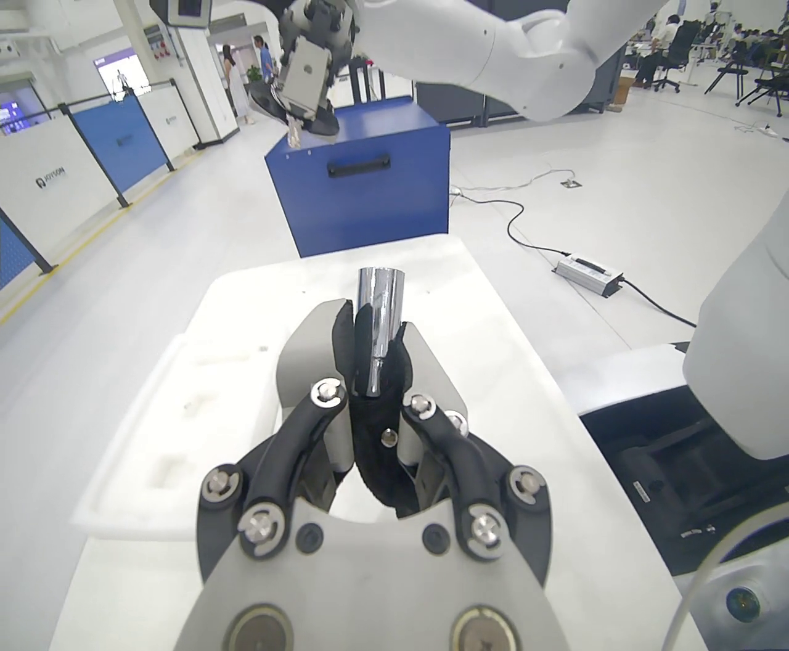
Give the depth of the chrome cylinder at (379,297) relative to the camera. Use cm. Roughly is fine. I'd estimate 12 centimetres.
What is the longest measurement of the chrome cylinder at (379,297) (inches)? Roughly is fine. It comes to about 2 inches.
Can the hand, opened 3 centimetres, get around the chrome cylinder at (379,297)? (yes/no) Yes.
